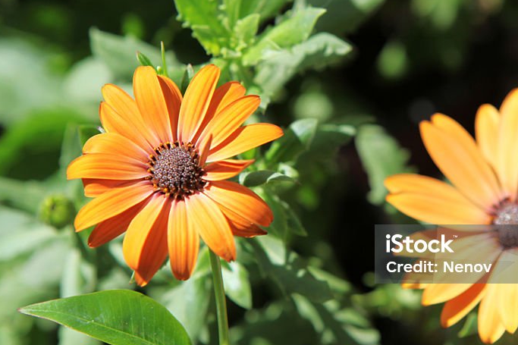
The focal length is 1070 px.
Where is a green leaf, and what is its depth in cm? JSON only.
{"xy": [120, 322], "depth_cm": 26.7}
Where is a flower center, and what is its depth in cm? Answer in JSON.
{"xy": [176, 170], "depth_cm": 27.3}
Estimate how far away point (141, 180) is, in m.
0.274
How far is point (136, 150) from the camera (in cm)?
27.2
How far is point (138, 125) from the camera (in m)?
0.271
